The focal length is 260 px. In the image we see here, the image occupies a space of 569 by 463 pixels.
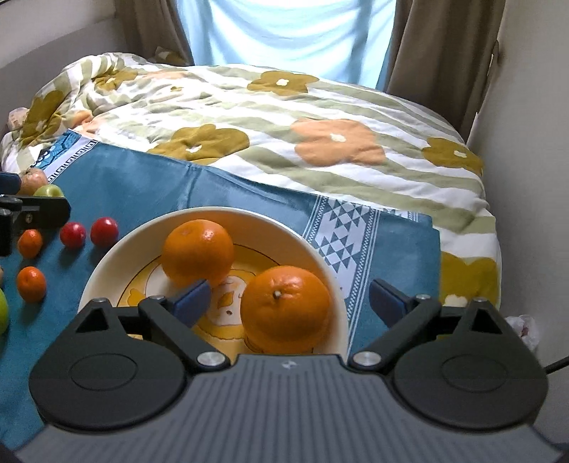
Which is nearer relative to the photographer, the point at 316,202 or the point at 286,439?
the point at 286,439

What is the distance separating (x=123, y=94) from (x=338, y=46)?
3.656 ft

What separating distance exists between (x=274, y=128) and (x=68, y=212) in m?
0.620

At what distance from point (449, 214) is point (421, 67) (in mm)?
879

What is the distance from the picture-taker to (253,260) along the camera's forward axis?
8.92 inches

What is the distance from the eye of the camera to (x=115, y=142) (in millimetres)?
731

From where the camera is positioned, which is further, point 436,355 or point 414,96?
point 414,96

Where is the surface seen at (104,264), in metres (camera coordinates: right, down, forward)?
(-0.152, 0.037, 0.180)

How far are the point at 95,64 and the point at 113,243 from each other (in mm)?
1201

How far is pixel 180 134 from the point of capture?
0.741 m

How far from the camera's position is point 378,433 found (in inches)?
1.33

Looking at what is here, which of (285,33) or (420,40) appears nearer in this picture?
(420,40)

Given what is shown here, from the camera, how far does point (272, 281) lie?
164mm

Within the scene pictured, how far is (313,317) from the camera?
0.495 feet

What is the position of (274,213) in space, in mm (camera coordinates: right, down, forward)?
(-14, -7, 281)

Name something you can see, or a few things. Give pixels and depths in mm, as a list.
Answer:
- bowl (103,265): 179 mm

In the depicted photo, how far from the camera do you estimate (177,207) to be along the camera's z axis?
274mm

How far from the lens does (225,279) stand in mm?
214
